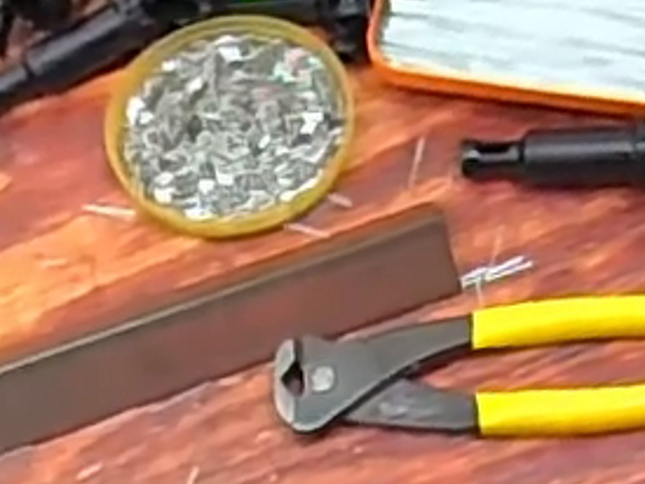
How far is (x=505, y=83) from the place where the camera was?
0.45 metres

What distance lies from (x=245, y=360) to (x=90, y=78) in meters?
0.13

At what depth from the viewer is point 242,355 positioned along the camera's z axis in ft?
1.39

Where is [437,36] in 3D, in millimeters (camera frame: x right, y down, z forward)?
(40, -72, 466)

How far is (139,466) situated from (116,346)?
0.123 feet

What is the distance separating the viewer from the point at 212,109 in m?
0.47

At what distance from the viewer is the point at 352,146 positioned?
0.46 m

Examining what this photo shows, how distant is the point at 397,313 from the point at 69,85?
15.3 centimetres

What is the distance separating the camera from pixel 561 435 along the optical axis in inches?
15.96

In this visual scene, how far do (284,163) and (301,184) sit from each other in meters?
0.01

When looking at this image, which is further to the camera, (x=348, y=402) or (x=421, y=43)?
(x=421, y=43)

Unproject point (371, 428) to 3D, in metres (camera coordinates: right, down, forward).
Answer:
(0.015, 0.057, 0.411)

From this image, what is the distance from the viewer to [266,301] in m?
0.42

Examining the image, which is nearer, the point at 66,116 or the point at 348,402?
the point at 348,402

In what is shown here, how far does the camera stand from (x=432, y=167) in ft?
1.50

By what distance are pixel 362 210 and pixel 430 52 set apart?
6.0cm

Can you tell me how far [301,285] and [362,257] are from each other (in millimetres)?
21

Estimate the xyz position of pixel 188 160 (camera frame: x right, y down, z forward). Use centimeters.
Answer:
(-4.6, -2.8, 46.5)

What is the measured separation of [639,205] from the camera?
1.443ft

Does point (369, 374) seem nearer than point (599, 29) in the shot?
Yes

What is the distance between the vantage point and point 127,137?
46.9cm
